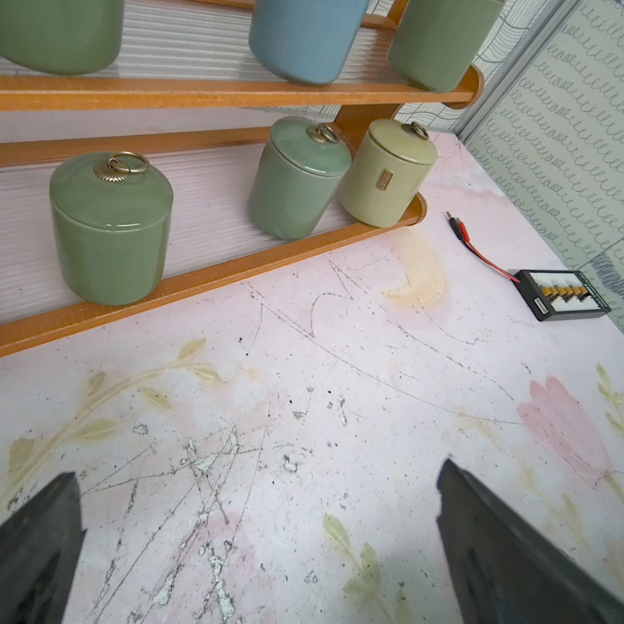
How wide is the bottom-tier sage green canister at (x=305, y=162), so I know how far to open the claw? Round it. I'd say 7 centimeters.
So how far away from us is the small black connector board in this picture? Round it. Around 50 centimeters.
